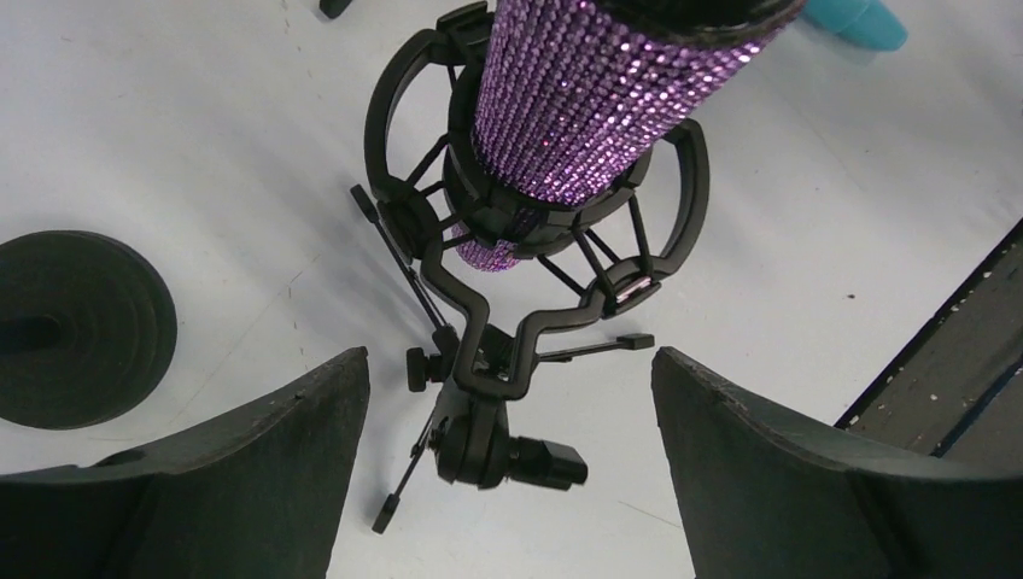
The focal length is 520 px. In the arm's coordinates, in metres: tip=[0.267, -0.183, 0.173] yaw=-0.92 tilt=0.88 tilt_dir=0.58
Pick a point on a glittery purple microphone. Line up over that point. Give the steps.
Glittery purple microphone: at (591, 85)
Going straight down, the gripper lands at: (509, 356)
Error right in the image ≈ 0.008 m
Error up in the image ≈ 0.050 m
Image right, in the arm's axes = (cos(yaw), sin(yaw)) = (cos(-0.92), sin(-0.92)) = (0.606, -0.796)
Image up, in the arm's axes = (-sin(yaw), cos(yaw)) = (0.796, 0.606)
Move = error right * image right + error up * image up = 0.008 * (0.606, -0.796) + 0.050 * (0.796, 0.606) = (0.045, 0.024) m
Goal = tip + move = (0.267, -0.183) + (0.045, 0.024) = (0.312, -0.159) m
Length of the move = sqrt(0.045^2 + 0.024^2) = 0.051 m
Already lined up (within 0.02 m)? 0.051 >= 0.02, so no
